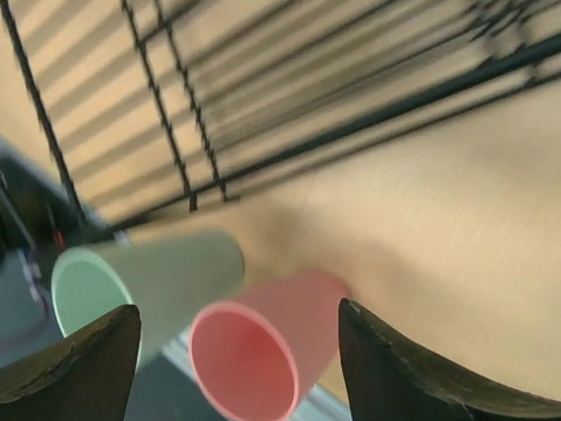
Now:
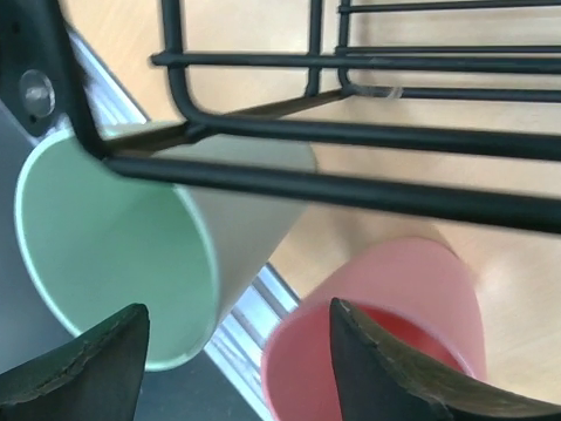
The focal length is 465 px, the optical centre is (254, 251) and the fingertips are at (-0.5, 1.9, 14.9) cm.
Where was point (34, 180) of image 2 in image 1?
[63, 283]
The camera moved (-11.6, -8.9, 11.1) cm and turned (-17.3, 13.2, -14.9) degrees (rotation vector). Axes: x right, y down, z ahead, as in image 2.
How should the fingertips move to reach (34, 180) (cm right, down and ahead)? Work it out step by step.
Same point in image 1: (63, 283)
Lens distortion: small
With the camera's turn undone = (63, 283) rotated by (17.3, -13.2, 14.9) degrees = (-72, 59)
Disparity in y = 59 - 180 = -121 px
Pixels from centre = 59 - 251 = -192 px
Depth = (focal length * move down - pixels from centre * move ahead) / disparity = (465 * (-8.9) - (-192) * 11.1) / (-121) = (-4138.5 - (-2131.2)) / (-121) = -2007.3 / (-121) = 16.6 cm
Right of the camera = (x - centre x) * depth / focal length = (34 - 254) * 16.6 / 465 = -7.9 cm
Down from the camera = (y - centre y) * depth / focal length = (180 - 251) * 16.6 / 465 = -2.5 cm
Offset = (right, down, depth) - fingertips = (-7.9, -2.5, 16.6) - (-0.5, 1.9, 14.9) = (-7.4, -4.4, 1.7) cm
Between the fingers? no
